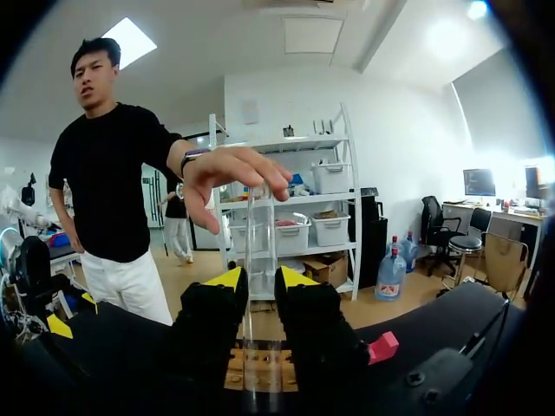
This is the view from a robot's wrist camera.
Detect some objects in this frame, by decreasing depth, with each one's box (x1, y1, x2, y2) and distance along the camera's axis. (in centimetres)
1. large blue water bottle: [400, 231, 418, 273], 147.8 cm
2. white metal shelf: [219, 134, 349, 154], 143.5 cm
3. white metal shelf: [225, 238, 356, 261], 139.2 cm
4. white plastic storage bin: [312, 163, 349, 194], 135.5 cm
5. cardboard box: [302, 251, 348, 288], 134.9 cm
6. white plastic storage bin: [312, 213, 350, 246], 134.7 cm
7. white metal shelf: [220, 192, 356, 210], 133.4 cm
8. white plastic storage bin: [275, 212, 310, 255], 130.0 cm
9. large blue water bottle: [375, 247, 407, 301], 118.8 cm

